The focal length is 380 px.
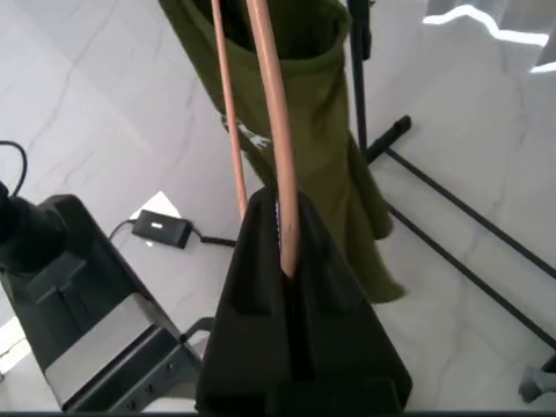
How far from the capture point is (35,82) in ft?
6.04

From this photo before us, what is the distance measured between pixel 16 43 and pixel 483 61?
7.831 feet

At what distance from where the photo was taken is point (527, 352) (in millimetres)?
959

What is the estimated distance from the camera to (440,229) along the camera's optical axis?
111.8 centimetres

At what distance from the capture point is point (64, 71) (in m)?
1.83

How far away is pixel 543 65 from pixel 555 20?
0.14 meters

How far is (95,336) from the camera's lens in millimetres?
423

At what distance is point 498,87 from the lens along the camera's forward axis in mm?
1241

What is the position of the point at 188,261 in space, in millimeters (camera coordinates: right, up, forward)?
(-306, -179, 1249)

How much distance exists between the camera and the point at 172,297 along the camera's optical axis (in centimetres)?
120.8

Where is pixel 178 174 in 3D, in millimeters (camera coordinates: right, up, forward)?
(-381, 131, 1406)

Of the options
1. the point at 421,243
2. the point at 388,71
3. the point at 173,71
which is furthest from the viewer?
the point at 173,71

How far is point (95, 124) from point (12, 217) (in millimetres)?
1367

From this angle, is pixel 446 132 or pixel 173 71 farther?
pixel 173 71

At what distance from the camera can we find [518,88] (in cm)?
122.1

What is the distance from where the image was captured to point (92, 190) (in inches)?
57.73

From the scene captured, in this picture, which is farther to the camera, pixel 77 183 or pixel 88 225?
pixel 77 183

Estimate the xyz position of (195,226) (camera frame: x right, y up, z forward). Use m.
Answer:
(-0.293, -0.063, 1.298)

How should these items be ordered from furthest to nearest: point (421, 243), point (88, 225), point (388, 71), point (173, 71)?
point (173, 71)
point (388, 71)
point (421, 243)
point (88, 225)

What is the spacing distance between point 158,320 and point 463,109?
3.885ft

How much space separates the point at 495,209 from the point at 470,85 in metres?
0.44

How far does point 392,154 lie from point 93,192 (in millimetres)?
1145

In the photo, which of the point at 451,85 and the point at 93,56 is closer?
the point at 451,85
